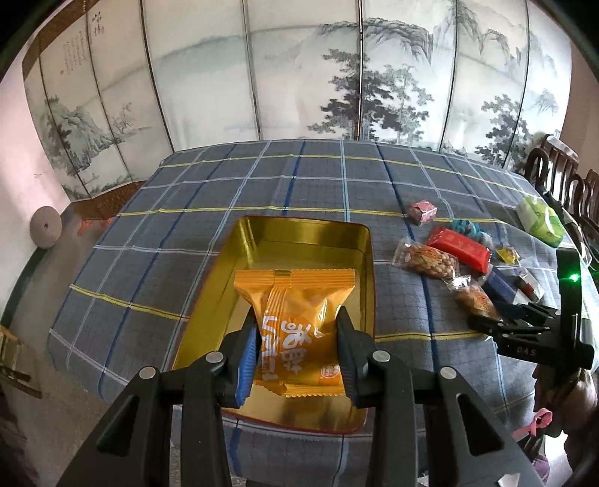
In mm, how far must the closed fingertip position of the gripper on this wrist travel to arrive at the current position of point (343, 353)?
51

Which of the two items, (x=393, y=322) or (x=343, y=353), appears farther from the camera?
(x=393, y=322)

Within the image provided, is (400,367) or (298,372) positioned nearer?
(400,367)

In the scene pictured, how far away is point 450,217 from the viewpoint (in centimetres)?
36.2

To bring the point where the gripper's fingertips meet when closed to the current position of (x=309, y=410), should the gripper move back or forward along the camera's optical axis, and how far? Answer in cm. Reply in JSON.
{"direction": "forward", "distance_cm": 5.8}

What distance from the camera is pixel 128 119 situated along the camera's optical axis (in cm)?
88.9

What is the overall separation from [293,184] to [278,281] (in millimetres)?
366

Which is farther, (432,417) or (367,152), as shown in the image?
(367,152)

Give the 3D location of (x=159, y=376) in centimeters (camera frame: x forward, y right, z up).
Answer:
(6.2, -4.9, -4.3)

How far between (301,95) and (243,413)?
1128 mm

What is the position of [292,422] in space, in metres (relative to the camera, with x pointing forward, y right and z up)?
(0.180, -0.005, -0.161)

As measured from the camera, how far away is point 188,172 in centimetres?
52.8

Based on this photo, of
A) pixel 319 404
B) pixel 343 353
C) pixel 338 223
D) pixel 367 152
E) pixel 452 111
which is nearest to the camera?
pixel 343 353

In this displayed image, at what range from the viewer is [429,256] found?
27.9 centimetres

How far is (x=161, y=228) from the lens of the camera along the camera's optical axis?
0.385 metres

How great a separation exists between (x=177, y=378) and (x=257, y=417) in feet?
0.540

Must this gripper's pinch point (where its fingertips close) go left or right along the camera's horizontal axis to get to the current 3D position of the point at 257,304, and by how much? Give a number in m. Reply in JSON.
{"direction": "left", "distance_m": 0.018}

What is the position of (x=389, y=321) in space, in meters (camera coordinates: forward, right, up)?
(0.244, 0.106, -0.077)

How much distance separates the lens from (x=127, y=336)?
23.8 centimetres

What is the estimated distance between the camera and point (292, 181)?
45.0 centimetres

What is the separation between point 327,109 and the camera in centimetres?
91.1

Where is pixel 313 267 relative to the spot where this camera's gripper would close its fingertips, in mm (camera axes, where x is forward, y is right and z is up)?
(173, 20, 18)

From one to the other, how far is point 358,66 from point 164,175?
2.903 feet

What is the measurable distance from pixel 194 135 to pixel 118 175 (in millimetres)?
755

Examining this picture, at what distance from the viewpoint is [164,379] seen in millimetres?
64

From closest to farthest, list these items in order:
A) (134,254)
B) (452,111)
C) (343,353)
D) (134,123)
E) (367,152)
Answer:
(343,353) < (134,254) < (367,152) < (452,111) < (134,123)

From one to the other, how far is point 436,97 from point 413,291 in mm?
1103
